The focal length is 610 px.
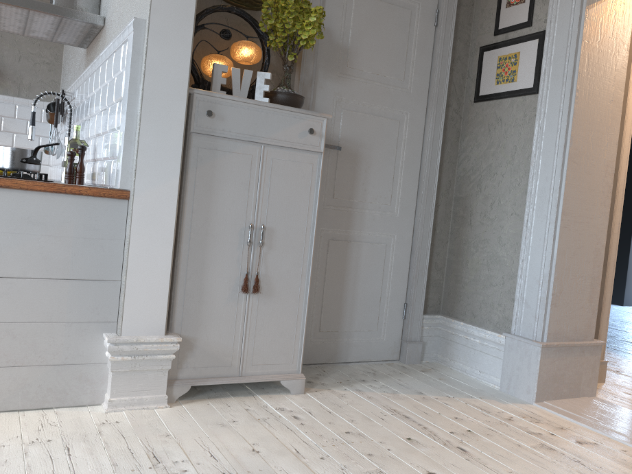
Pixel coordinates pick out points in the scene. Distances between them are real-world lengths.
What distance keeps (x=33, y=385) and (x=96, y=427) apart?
0.31 m

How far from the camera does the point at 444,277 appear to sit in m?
3.71

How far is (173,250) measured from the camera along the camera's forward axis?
2457 mm

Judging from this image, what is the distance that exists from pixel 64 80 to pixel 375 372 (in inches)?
142

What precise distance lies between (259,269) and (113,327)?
64 centimetres

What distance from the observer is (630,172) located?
25.3 ft

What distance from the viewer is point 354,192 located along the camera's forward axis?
333cm

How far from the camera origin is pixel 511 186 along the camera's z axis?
3266mm

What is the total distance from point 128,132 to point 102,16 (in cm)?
128

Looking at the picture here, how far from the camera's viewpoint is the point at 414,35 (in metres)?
3.43

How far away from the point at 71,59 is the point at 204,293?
3.02m

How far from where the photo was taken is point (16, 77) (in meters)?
5.20

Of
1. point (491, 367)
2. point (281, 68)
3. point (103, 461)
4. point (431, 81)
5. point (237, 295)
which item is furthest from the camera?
point (431, 81)

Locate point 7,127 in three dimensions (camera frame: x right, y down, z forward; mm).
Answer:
(-2560, -912, 5160)

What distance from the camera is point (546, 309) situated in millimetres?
3002

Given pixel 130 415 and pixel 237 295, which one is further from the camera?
pixel 237 295

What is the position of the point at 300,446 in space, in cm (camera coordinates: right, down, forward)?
(-5, 76, 221)

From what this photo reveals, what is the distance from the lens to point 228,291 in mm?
2627

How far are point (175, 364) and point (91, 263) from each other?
1.77ft

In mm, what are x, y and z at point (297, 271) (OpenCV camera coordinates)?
(-84, 156, 2771)

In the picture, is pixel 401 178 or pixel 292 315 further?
pixel 401 178

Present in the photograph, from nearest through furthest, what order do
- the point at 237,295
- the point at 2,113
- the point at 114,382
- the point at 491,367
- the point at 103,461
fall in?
the point at 103,461 < the point at 114,382 < the point at 237,295 < the point at 491,367 < the point at 2,113

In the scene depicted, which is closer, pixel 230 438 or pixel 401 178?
pixel 230 438
